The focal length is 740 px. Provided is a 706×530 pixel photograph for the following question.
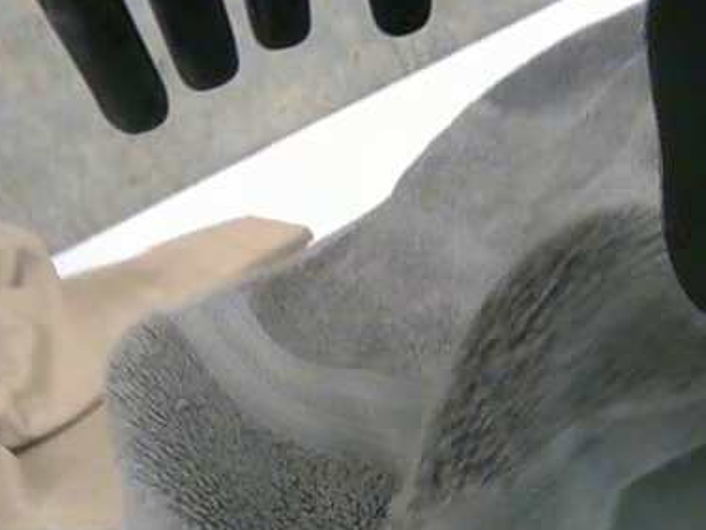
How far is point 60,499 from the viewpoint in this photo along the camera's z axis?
0.944 ft

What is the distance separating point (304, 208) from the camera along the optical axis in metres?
0.47

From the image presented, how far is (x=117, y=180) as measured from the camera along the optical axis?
25.16 inches

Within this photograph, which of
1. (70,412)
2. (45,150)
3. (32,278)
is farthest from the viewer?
(45,150)

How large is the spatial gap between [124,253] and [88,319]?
0.17 metres

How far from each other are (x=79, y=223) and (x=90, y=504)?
404 millimetres

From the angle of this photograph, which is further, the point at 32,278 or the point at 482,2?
the point at 482,2

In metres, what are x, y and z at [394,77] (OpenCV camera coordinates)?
(0.039, -0.178, 0.689)

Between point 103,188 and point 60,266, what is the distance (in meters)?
0.08

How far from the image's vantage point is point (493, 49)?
2.114ft

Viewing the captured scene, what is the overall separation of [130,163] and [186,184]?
0.165ft

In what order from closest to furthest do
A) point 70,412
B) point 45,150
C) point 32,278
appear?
point 70,412 → point 32,278 → point 45,150

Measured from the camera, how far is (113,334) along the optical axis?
380 mm

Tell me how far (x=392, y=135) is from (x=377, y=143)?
13mm

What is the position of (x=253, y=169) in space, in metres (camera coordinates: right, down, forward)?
(-0.082, -0.080, 0.617)

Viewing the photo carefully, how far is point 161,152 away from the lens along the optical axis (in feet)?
2.11

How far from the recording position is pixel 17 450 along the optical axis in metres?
0.33

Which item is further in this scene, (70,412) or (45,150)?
(45,150)

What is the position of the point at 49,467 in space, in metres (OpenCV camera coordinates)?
(-0.124, 0.083, 0.313)

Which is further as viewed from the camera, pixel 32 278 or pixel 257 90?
pixel 257 90

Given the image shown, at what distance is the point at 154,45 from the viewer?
0.61 m

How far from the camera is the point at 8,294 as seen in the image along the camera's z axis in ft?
1.37

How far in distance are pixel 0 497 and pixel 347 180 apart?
27.7 cm
